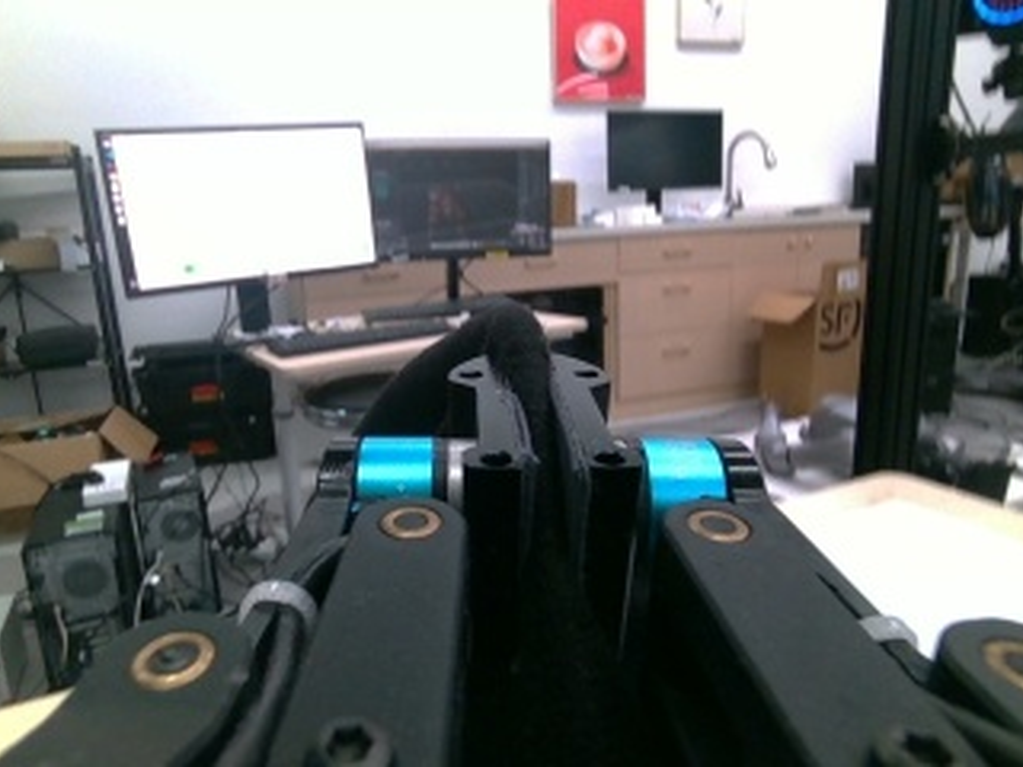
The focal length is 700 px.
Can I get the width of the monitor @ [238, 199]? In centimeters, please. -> 35.9 cm wide.
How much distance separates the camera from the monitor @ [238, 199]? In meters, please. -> 1.636 m from the camera.
